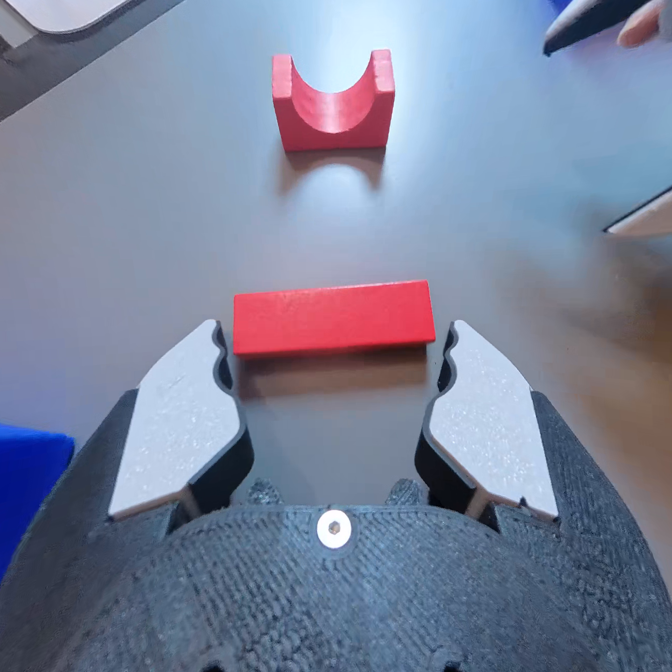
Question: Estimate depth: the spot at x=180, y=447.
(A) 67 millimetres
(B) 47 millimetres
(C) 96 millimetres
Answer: (A)

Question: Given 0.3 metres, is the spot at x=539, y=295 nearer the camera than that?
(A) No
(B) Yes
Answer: (B)

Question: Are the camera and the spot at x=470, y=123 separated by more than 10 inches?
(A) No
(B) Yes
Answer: (A)

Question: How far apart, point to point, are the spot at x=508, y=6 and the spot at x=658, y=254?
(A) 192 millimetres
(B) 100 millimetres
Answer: (A)

